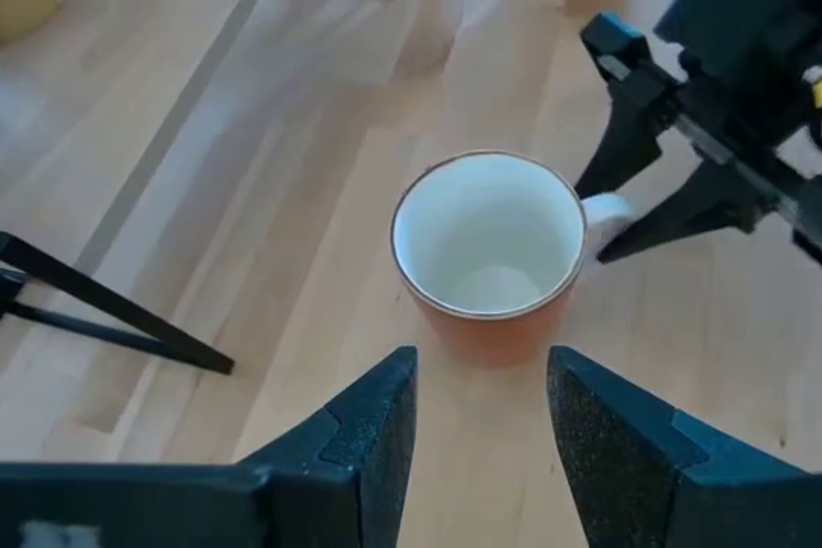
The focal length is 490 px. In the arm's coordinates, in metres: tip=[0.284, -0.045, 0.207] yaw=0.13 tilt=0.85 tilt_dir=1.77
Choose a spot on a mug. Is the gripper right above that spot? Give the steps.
Mug: at (477, 226)
Where the gripper would land: (484, 483)
Gap right in the picture ≈ 0.003 m
Gap up in the picture ≈ 0.129 m
Picture right, in the arm's axes = (cos(yaw), sin(yaw)) = (cos(0.13), sin(0.13)) = (0.992, 0.130)
Picture up, in the arm's axes = (-sin(yaw), cos(yaw)) = (-0.130, 0.992)
Move = gap right × picture right + gap up × picture up = 0.003 × (0.992, 0.130) + 0.129 × (-0.130, 0.992) = (-0.014, 0.128) m
Target = tip + move = (0.284, -0.045) + (-0.014, 0.128) = (0.270, 0.083) m
Length of the move = √((-0.014)² + 0.128²) = 0.129 m
Lined up (within 0.02 m)? 0.129 ≥ 0.02, so no
